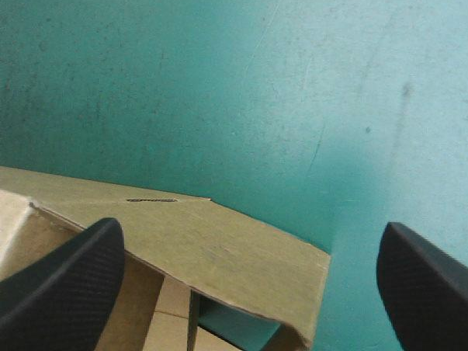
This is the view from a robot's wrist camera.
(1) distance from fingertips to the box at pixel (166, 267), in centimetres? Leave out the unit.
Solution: 3
